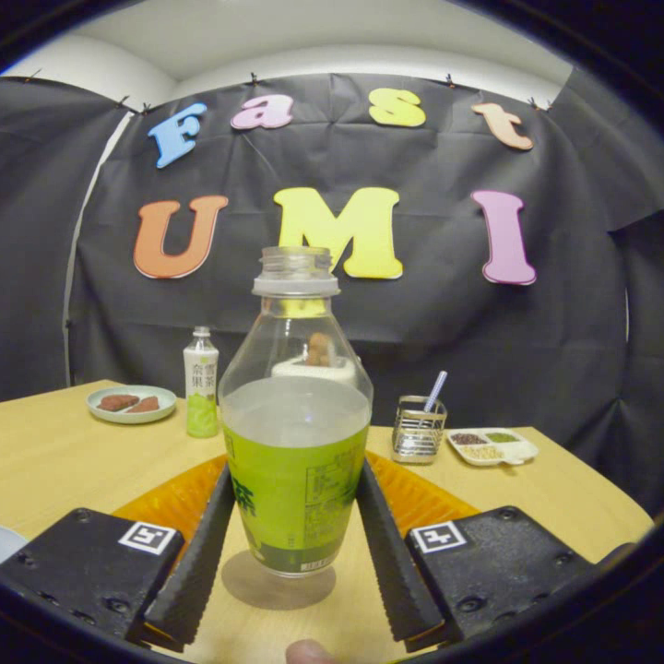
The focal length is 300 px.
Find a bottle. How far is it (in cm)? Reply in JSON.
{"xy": [296, 385], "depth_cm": 10.0}
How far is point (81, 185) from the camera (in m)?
0.764
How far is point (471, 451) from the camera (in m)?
0.386
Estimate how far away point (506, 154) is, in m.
0.551
